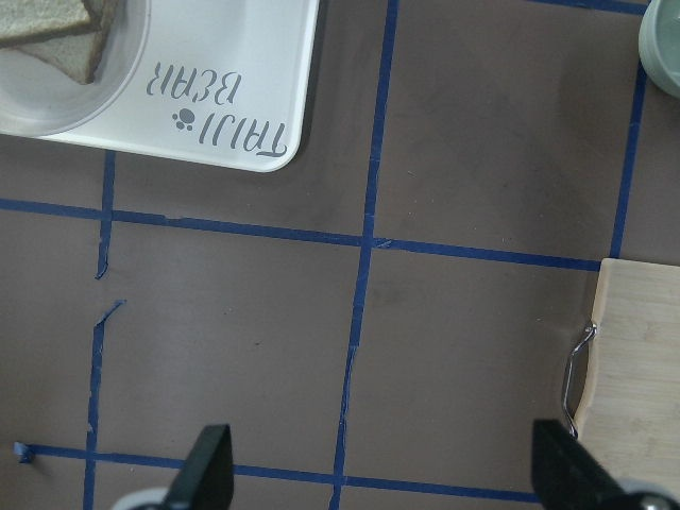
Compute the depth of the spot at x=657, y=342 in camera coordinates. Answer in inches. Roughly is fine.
It's roughly 18 inches from the lens.
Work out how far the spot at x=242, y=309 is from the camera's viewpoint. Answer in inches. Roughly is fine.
19 inches.
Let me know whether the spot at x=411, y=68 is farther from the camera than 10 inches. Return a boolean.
true
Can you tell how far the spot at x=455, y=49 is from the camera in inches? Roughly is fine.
The spot at x=455, y=49 sits about 18 inches away.
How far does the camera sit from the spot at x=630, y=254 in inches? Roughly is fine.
The camera is 19 inches from the spot at x=630, y=254.
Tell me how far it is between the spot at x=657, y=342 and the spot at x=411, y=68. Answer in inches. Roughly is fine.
About 14 inches.
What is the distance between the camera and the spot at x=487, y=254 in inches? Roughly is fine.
Close to 19 inches.
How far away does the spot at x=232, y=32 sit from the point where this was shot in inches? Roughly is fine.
The depth is 18 inches.
